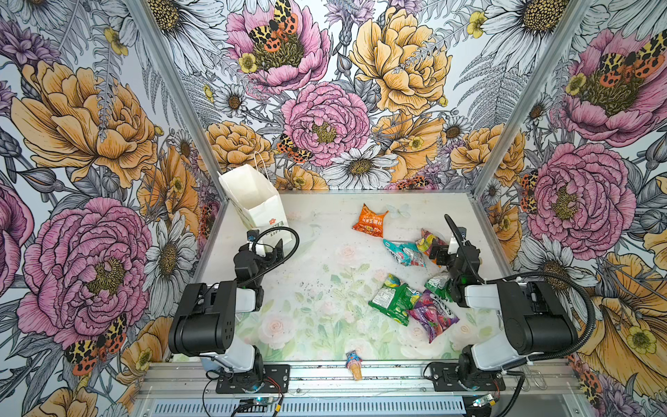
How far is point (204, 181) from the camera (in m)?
1.10
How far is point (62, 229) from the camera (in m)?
0.54
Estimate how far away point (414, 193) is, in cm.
128.9
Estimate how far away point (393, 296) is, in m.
0.88
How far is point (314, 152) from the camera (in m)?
1.11
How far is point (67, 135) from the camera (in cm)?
54.4
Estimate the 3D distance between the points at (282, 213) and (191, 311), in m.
0.50
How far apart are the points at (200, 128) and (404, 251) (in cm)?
89.8
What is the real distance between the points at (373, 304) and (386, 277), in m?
0.13
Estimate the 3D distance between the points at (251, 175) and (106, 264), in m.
0.51
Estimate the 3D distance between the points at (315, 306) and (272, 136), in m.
0.67
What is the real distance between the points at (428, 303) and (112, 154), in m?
0.97
